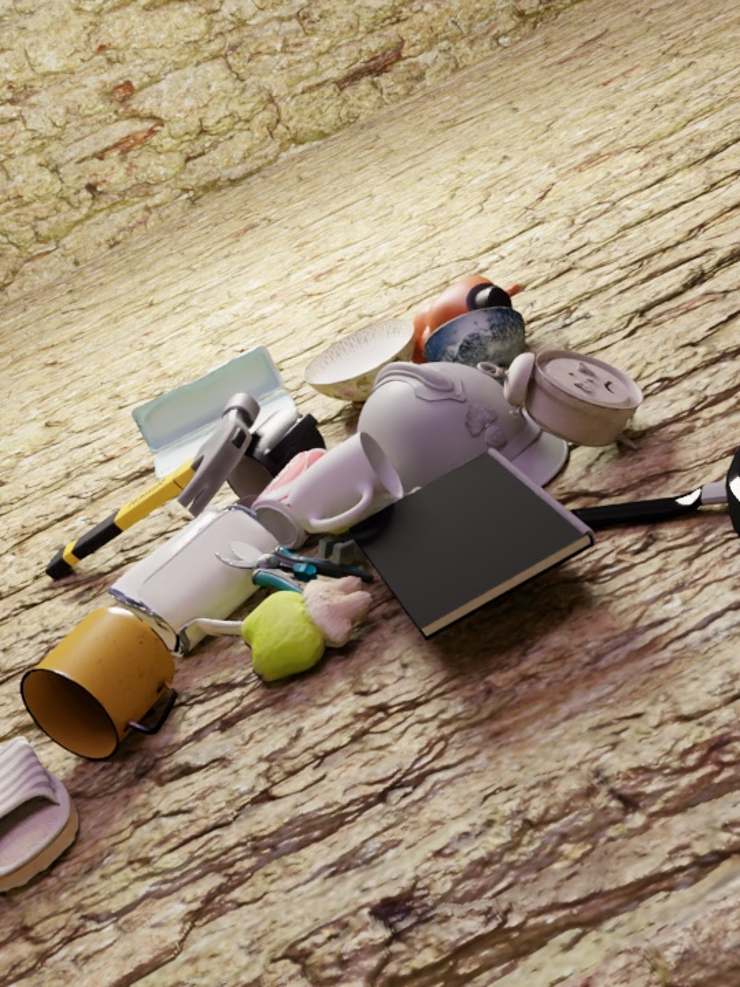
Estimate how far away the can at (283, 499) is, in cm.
127.4
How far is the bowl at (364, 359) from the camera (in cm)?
149.3
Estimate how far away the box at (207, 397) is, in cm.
159.8
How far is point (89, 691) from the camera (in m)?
1.03
